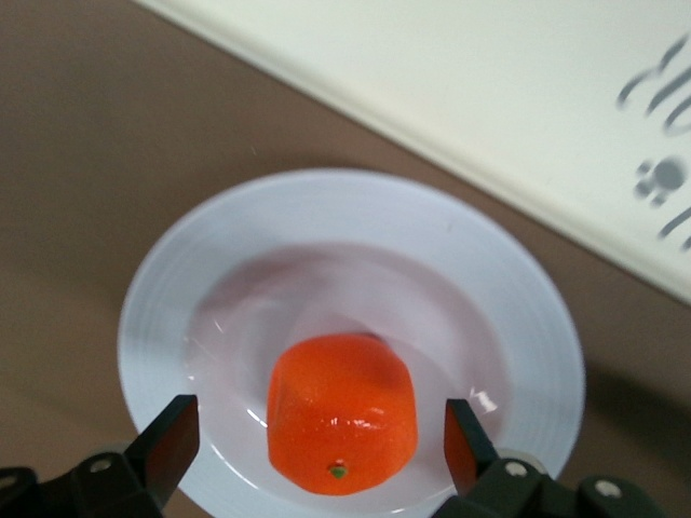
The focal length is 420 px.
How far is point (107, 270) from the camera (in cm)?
23.0
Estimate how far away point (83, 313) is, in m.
0.241
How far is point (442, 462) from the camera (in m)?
0.232
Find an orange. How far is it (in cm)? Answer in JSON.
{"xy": [343, 405], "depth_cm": 16.6}
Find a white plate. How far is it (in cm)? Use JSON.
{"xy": [486, 271], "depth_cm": 17.8}
